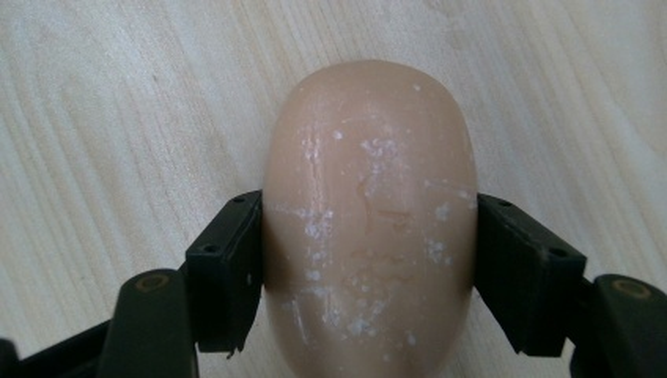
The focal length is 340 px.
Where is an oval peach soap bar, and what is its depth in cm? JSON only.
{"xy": [368, 224], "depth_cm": 6.9}
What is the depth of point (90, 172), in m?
0.10
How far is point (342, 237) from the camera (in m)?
0.07
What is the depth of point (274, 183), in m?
0.08
